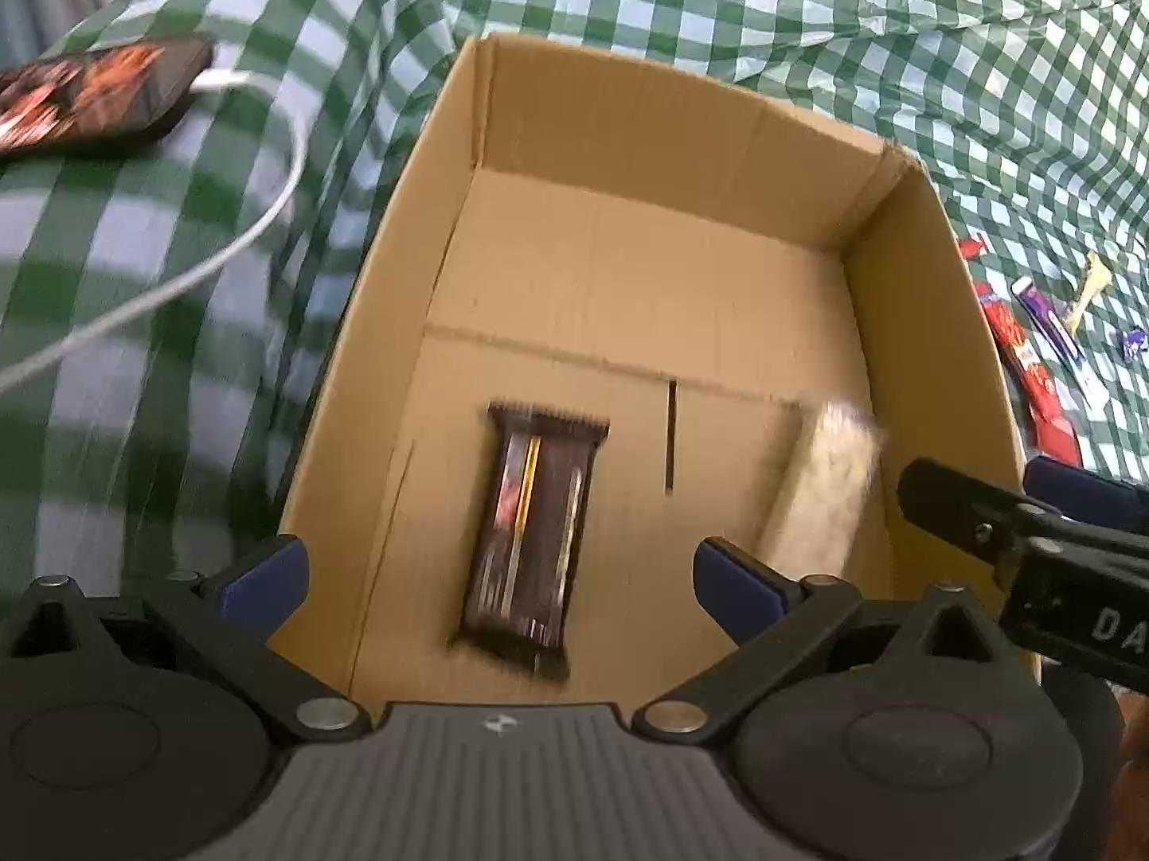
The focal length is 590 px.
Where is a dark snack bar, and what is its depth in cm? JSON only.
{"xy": [537, 500], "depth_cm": 25.0}
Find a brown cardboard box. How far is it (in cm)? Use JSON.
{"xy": [599, 231], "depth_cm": 34.8}
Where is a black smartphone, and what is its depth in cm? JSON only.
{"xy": [107, 101], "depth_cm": 17.9}
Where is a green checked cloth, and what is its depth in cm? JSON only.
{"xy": [45, 478], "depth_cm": 14.3}
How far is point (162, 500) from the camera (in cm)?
18.5
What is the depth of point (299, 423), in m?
0.30
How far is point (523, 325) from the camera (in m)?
0.31
